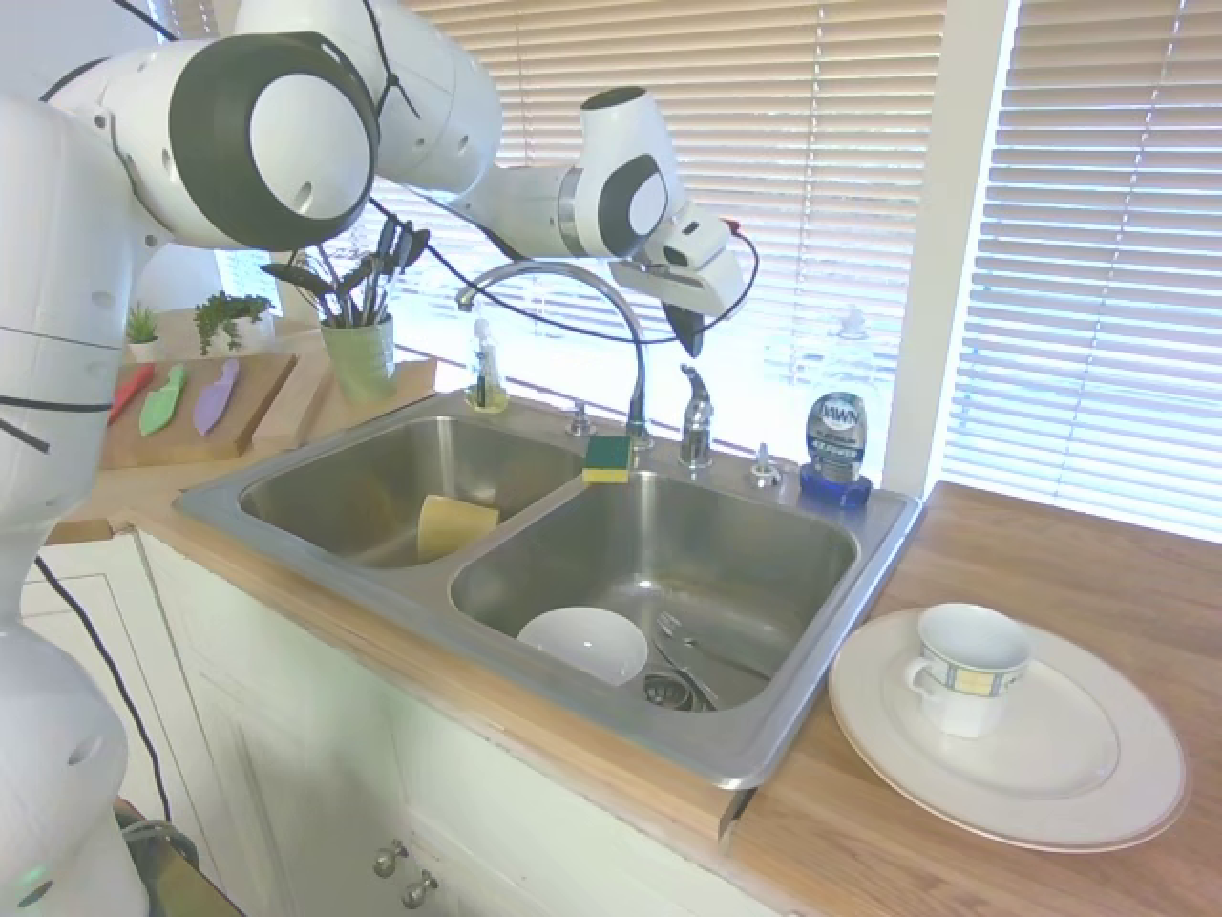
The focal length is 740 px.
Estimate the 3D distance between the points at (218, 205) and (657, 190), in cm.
45.7
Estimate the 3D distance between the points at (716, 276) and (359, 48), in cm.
44.8
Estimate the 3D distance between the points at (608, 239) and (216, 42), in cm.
39.3
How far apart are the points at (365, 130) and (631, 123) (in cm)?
38.1
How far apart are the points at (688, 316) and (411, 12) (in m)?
0.493
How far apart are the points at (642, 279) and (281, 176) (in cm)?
58.9
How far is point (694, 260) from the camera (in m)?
0.782
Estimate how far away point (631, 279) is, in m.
0.929
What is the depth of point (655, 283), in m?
0.892
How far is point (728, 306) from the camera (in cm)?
82.2
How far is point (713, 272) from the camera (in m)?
0.799
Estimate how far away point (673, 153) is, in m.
0.766
